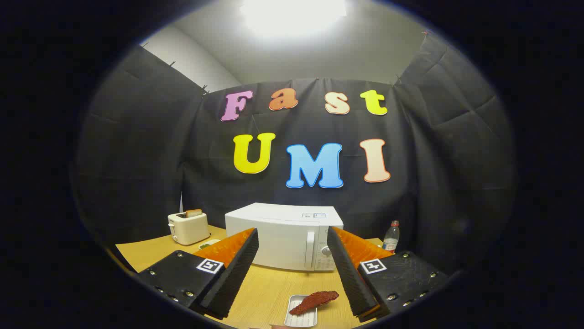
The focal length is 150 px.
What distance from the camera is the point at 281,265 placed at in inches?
16.29

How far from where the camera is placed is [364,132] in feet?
2.828

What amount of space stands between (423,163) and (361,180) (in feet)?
1.381

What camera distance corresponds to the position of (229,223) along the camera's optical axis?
0.444 metres

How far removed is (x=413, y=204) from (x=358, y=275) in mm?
865

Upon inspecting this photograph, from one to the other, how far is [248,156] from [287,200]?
0.421 m

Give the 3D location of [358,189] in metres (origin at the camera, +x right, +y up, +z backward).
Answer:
(0.344, -0.124, -0.777)

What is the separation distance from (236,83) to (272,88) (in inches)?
76.43

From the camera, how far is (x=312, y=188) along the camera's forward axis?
2.800 feet

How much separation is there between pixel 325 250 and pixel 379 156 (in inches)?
26.59

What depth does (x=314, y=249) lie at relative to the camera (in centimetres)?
39.8

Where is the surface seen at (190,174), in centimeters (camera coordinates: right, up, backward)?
(-80.6, -3.8, -93.4)

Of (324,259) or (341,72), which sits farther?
(341,72)

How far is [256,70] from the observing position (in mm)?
2064

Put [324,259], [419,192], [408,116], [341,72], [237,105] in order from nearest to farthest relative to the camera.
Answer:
[324,259] → [419,192] → [408,116] → [237,105] → [341,72]

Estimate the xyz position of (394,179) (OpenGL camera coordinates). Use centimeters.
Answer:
(56.0, -5.8, -71.9)

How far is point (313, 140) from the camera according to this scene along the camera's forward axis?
91.4cm

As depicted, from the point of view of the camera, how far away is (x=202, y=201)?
2.975ft

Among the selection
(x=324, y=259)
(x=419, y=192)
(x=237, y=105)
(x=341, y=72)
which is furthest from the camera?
(x=341, y=72)

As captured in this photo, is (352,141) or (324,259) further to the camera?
(352,141)

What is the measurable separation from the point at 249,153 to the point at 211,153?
319 mm

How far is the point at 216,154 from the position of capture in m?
0.970

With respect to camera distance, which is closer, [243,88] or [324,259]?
[324,259]
